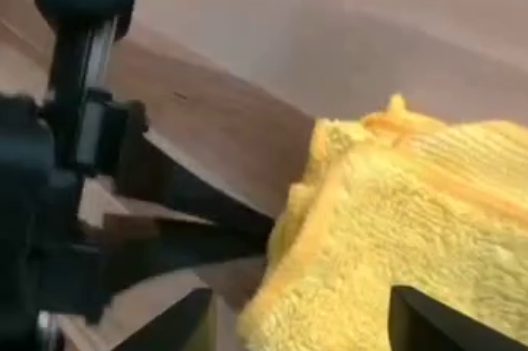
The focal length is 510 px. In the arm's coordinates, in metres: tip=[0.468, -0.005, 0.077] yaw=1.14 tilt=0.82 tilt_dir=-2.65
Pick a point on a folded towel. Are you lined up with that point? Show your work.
Folded towel: at (503, 275)
Going straight down, the gripper lands at: (444, 296)
Error right in the picture ~ 0.022 m
Error up in the picture ~ 0.007 m
Picture right, in the arm's axes = (cos(yaw), sin(yaw)) = (cos(1.14), sin(1.14)) = (0.418, 0.909)
Picture up, in the arm's axes = (-sin(yaw), cos(yaw)) = (-0.909, 0.418)
Move = error right * picture right + error up * picture up = 0.022 * (0.418, 0.909) + 0.007 * (-0.909, 0.418) = (0.003, 0.023) m
Goal = tip + move = (0.468, -0.005) + (0.003, 0.023) = (0.471, 0.018) m
Length of the move = sqrt(0.003**2 + 0.023**2) = 0.023 m
Lined up (within 0.02 m)? 0.023 >= 0.02, so no
